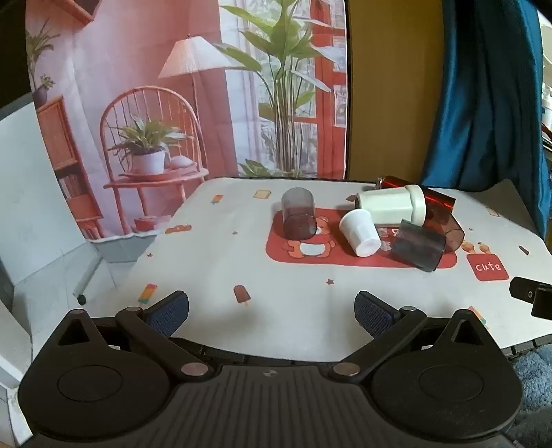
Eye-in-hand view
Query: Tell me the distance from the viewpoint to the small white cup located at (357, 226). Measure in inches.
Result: Roughly 16.0 inches
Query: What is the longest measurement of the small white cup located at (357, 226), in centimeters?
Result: Roughly 8.1 centimeters
